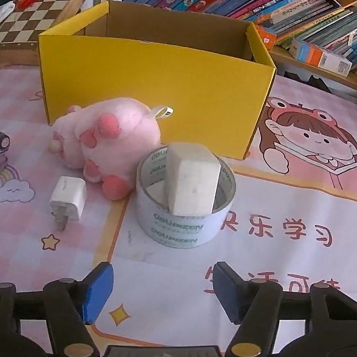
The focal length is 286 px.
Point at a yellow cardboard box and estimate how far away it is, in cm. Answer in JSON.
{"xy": [148, 84], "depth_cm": 26.3}
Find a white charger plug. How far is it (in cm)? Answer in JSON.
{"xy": [67, 200], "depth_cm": 22.2}
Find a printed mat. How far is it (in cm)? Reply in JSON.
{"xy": [305, 221], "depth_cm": 27.0}
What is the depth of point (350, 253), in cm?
24.9
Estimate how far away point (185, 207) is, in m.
0.194
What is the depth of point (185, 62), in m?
0.240
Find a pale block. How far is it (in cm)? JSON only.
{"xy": [190, 183], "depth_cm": 18.6}
